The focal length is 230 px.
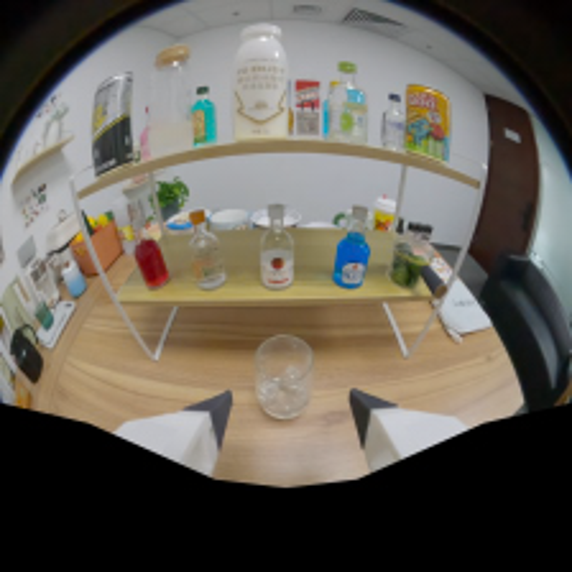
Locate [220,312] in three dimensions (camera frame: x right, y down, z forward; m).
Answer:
(-0.138, 0.054, 0.458)

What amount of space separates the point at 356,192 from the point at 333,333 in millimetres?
1888

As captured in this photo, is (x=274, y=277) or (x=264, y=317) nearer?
(x=274, y=277)

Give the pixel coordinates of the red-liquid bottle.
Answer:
[151, 259]

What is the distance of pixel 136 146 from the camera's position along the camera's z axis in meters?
0.90

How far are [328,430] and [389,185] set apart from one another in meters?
2.20

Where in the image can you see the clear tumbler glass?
(282, 376)

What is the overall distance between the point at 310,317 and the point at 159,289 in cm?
28.9

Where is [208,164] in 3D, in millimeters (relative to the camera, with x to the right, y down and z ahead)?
(-699, -1103, 1694)

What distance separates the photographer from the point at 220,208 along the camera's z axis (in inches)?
78.15

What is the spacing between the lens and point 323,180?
72.56 inches

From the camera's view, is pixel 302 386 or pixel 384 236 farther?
pixel 384 236

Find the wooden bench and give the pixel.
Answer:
(154, 371)

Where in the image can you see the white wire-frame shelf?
(243, 292)

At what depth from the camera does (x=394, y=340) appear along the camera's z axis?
15.52 inches

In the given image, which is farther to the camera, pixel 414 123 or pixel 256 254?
pixel 256 254

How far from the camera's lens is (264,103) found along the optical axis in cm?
13.8

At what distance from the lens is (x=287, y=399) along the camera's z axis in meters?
0.23

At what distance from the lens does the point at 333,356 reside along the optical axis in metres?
0.38

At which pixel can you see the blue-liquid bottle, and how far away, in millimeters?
(351,256), 242 millimeters

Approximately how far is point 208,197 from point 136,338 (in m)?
1.93

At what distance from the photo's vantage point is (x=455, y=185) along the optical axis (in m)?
1.74
